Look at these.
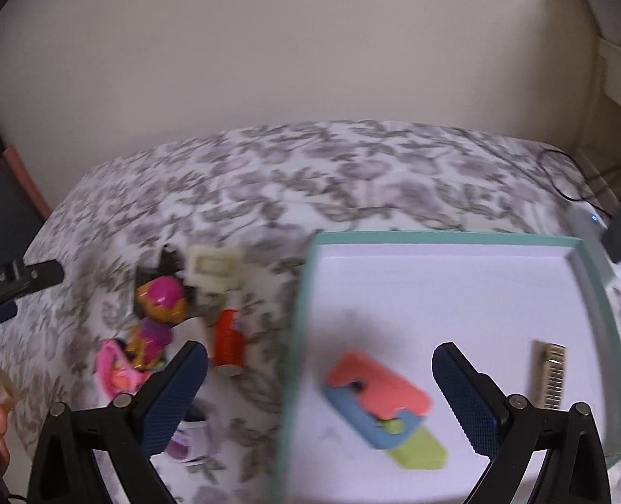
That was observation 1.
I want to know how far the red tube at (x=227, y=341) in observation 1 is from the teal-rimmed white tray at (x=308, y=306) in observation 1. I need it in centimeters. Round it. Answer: 7 cm.
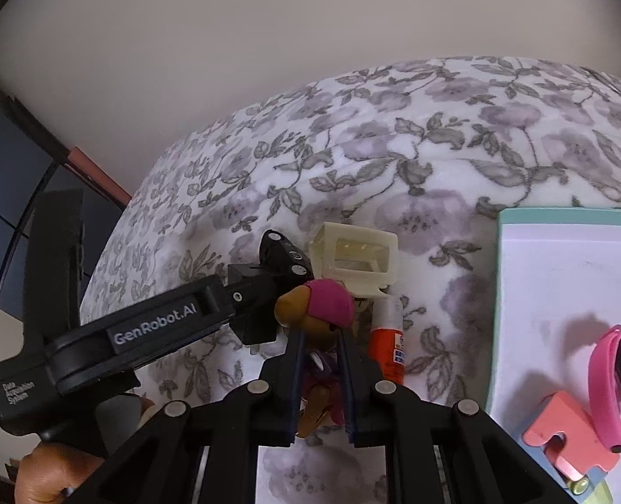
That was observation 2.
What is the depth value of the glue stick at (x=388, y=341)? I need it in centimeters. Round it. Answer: 14 cm.
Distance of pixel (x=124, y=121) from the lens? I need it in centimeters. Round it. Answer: 71 cm.
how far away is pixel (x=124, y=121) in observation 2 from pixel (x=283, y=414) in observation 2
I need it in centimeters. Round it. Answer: 105 cm.
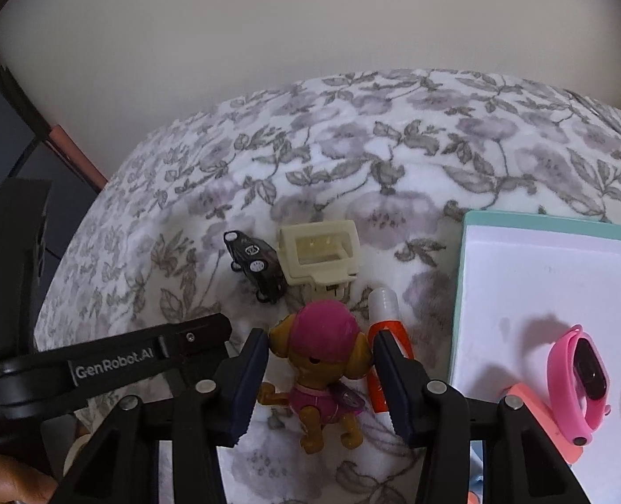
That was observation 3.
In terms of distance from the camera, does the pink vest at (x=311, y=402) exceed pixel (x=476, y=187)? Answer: Nope.
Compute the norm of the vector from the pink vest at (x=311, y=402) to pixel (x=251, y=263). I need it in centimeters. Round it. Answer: 10 cm.
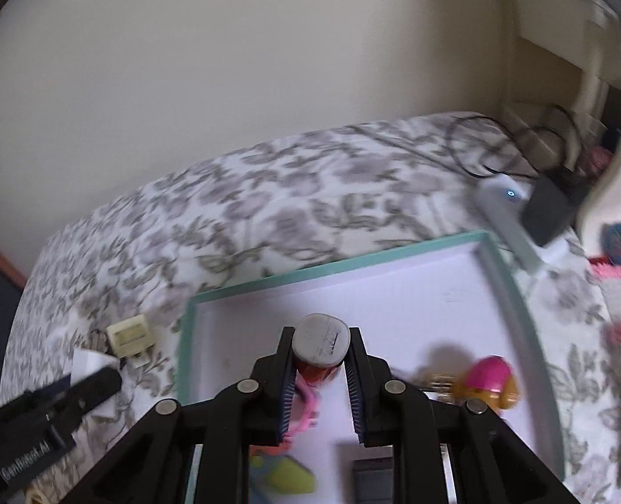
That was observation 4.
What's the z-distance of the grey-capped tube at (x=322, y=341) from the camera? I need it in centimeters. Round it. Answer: 9 cm.
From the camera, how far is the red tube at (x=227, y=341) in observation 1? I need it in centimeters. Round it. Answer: 19 cm.
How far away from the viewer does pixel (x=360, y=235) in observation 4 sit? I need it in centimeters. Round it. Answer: 27 cm.
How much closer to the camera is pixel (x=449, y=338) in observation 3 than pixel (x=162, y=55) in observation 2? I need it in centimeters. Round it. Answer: 30 cm.
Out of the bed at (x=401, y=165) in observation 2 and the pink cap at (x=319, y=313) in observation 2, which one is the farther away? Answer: The bed.
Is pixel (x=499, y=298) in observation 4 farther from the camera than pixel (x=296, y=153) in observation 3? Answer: Nope.
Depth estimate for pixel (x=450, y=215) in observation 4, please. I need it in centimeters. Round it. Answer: 26 cm.
